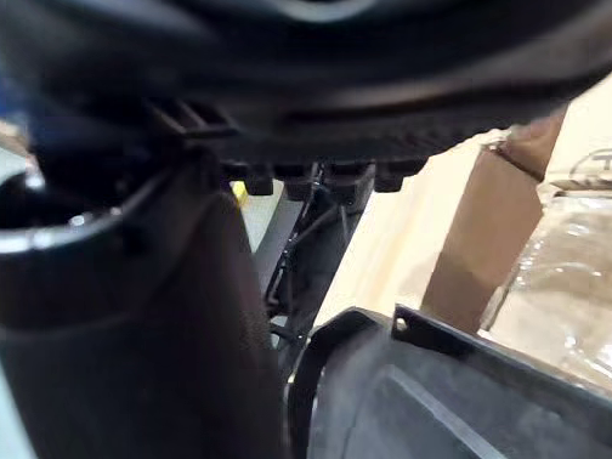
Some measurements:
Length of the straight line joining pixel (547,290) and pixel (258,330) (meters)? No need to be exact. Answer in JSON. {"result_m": 0.12}
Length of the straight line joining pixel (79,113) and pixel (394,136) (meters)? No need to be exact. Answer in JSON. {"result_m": 0.05}
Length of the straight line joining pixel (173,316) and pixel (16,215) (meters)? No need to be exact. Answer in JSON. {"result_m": 0.03}
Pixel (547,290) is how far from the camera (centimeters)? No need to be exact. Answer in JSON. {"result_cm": 14}
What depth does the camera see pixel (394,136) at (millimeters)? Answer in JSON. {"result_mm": 69}
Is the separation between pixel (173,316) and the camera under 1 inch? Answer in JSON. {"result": false}
